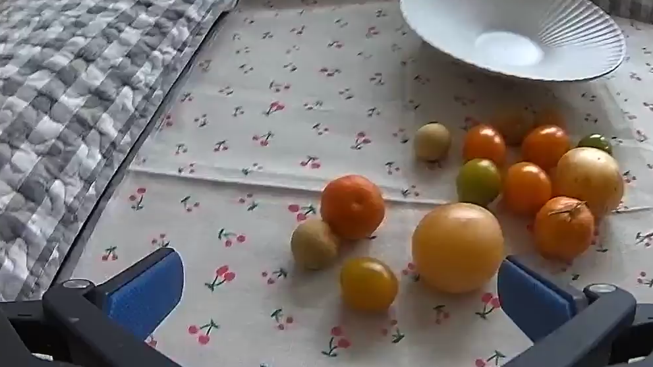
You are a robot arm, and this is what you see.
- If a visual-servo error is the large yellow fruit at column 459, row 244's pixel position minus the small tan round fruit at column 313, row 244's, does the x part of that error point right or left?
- right
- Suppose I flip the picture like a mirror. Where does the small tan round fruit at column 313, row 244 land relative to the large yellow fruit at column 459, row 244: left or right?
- right
